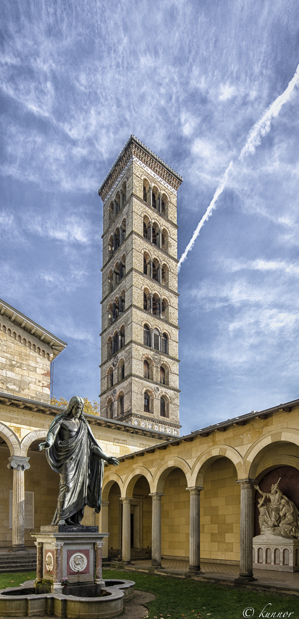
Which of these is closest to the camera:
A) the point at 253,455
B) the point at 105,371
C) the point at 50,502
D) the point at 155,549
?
the point at 253,455

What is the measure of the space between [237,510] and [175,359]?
96.6 ft

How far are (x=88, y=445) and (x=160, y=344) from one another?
35.2 m

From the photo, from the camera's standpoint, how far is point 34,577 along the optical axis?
14314mm

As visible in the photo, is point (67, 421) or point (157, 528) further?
point (157, 528)

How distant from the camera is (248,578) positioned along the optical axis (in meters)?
12.7

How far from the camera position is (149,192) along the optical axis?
4969 cm

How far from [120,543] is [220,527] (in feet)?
22.7

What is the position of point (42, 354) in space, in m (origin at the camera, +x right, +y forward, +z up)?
(-6.09, 27.18, -2.53)

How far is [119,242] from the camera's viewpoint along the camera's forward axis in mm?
49765

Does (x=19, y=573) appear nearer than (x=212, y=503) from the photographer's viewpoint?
Yes

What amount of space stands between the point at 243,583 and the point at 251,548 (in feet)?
3.19

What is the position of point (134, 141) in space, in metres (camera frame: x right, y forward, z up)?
(-1.48, 48.35, 16.94)

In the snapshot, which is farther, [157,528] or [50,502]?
[50,502]

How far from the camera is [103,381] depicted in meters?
47.3

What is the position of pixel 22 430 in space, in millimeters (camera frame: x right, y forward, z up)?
(-5274, 19937, -5036)

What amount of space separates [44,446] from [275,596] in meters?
6.58

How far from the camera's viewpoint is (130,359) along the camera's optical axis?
139 feet

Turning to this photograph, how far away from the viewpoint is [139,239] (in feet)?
152

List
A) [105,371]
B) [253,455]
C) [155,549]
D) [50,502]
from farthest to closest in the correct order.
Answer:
[105,371], [50,502], [155,549], [253,455]

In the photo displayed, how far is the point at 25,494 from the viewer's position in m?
23.5

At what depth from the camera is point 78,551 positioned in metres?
9.40

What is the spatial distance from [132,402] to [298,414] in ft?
96.4
